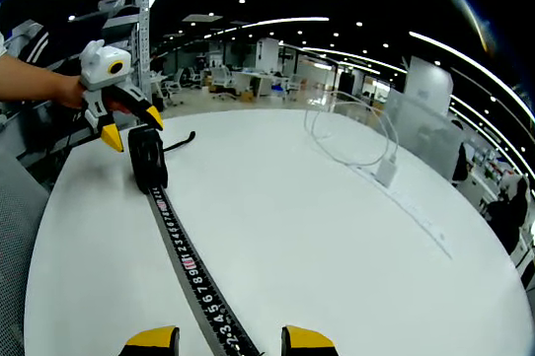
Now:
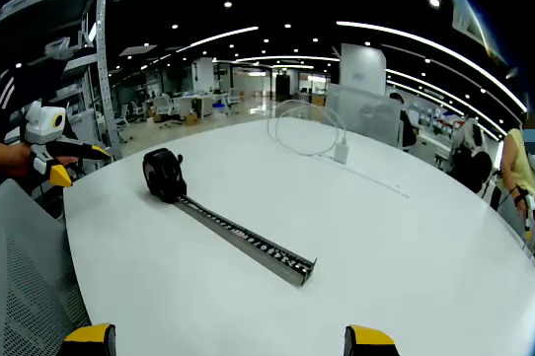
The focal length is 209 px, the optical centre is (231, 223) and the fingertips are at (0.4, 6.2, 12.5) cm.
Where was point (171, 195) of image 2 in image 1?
[146, 184]
